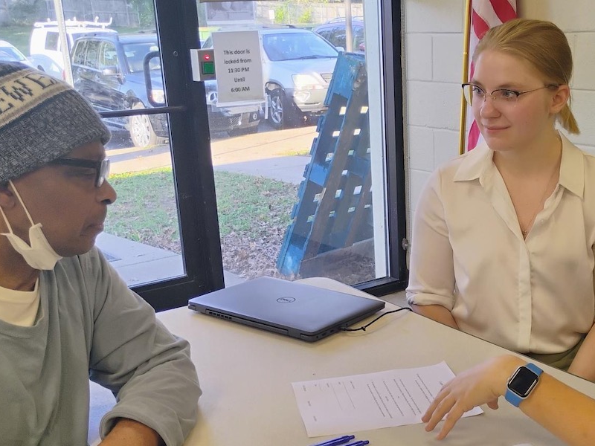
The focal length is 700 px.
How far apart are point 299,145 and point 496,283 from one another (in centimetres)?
158

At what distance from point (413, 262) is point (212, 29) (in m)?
1.28

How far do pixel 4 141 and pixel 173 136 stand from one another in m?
1.63

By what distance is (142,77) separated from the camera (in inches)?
99.5

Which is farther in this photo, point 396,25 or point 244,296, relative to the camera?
point 396,25

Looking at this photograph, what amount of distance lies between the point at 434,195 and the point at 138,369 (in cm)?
82

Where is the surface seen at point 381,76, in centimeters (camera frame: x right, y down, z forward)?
(37, -64, 306)

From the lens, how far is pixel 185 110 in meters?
2.58

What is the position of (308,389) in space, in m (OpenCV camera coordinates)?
(0.02, 0.29, 1.22)

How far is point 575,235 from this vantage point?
1540mm

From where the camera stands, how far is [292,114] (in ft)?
9.73

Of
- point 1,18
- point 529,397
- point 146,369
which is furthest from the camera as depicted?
point 1,18

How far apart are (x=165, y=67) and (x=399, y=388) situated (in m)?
1.69

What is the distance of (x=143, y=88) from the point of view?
8.31ft

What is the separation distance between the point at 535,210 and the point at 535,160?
0.12 m

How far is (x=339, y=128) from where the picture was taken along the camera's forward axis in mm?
3100

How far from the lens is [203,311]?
63.1 inches

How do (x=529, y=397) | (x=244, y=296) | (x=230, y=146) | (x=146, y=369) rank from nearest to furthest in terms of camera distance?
(x=529, y=397)
(x=146, y=369)
(x=244, y=296)
(x=230, y=146)

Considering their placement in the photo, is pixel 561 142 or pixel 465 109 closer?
pixel 561 142

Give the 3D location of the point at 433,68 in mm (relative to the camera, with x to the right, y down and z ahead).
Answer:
(560, -633, 2838)

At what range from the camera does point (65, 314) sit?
1159 millimetres

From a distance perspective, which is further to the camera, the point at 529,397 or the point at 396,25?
the point at 396,25

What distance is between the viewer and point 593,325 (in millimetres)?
1577
